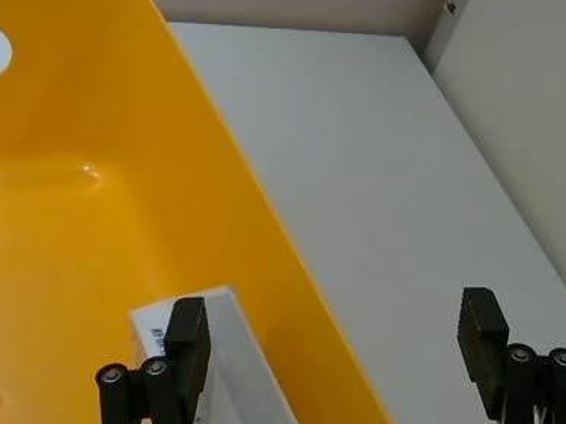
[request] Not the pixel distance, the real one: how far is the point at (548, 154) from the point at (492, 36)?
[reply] about 115 mm
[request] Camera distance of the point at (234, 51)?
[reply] about 460 mm
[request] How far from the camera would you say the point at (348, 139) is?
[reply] about 443 mm
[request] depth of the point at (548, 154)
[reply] about 433 mm
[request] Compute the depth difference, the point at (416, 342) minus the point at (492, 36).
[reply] about -141 mm
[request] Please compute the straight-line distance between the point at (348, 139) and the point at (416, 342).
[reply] about 168 mm
